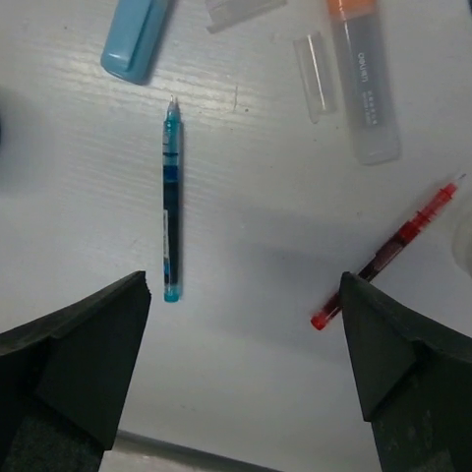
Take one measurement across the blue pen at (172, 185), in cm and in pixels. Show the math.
True span ≈ 12.2 cm
Opposite edges: (172, 99), (172, 302)
Apparent span = 302 - 99 = 203 px
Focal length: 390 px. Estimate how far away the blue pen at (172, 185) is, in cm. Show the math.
Depth = focal length × true span / apparent span = 390 × 12.2 / 203 = 23.4 cm
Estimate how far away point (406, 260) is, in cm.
23.1
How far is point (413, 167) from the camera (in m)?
0.217
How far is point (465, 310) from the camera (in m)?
0.235
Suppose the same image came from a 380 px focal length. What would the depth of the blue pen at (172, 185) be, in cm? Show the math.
Depth = focal length × true span / apparent span = 380 × 12.2 / 203 = 22.8 cm
